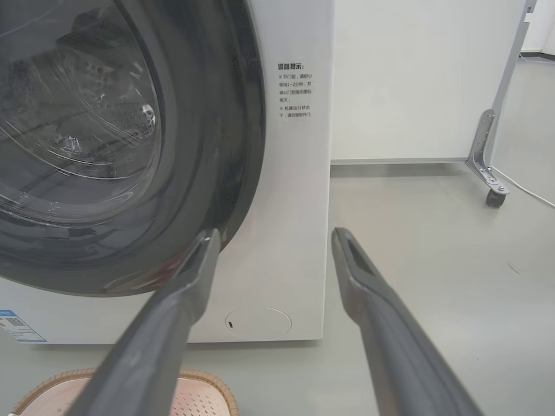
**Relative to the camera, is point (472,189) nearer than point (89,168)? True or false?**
false

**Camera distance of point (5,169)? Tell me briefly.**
It's roughly 34.5 centimeters from the lens.

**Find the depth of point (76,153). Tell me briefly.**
Looks like 34.1 centimeters.

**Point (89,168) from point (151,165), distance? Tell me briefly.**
~9.5 centimeters

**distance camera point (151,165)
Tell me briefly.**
The camera is 31.1 centimeters from point (151,165).

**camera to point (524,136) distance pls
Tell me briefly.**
Its depth is about 121.2 centimeters.

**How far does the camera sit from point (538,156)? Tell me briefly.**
103.8 centimeters, roughly.

